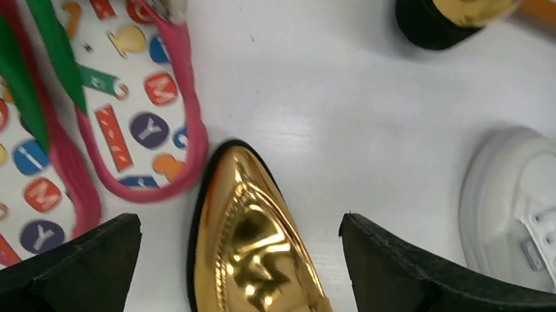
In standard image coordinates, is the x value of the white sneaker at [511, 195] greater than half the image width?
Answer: Yes.
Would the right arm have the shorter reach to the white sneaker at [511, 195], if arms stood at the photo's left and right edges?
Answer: Yes.
